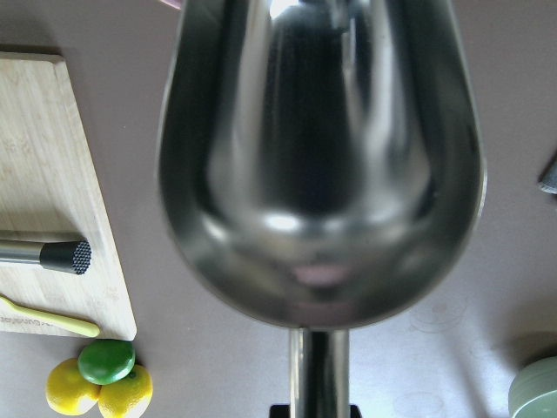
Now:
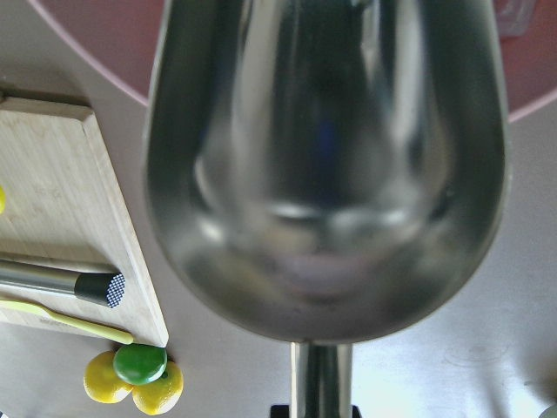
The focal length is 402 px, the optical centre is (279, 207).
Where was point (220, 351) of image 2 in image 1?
[190, 344]
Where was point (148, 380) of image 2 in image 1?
[115, 378]
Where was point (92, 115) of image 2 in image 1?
[63, 62]
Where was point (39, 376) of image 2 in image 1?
out of view
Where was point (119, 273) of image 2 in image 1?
[86, 241]
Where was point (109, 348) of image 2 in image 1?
[73, 355]
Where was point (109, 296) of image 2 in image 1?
[75, 260]
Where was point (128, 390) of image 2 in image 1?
[94, 399]
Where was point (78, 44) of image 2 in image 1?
out of view
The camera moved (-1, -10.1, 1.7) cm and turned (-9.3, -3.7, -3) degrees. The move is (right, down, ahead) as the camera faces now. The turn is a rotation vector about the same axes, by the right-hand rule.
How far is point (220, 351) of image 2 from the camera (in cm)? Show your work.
Same point in image 1: (190, 344)
Lens distortion: small
Without the rotation = (190, 344) rotated by (9.3, 3.7, 3) degrees = (215, 269)
Parallax in y = 269 - 351 = -82 px
Pixels from centre = 269 - 207 = 62 px
Depth = (focal length * move down - pixels from centre * move ahead) / parallax = (402 * (-10.1) - 62 * 1.7) / (-82) = (-4060.2 - 105.4) / (-82) = -4165.6 / (-82) = 50.8 cm
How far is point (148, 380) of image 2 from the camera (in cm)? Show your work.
Same point in image 1: (115, 378)
Lens distortion: small
Without the rotation = (115, 378) rotated by (9.3, 3.7, 3) degrees = (146, 295)
Parallax in y = 295 - 380 = -85 px
Pixels from centre = 295 - 207 = 88 px
Depth = (focal length * move down - pixels from centre * move ahead) / parallax = (402 * (-10.1) - 88 * 1.7) / (-85) = (-4060.2 - 149.6) / (-85) = -4209.8 / (-85) = 49.5 cm
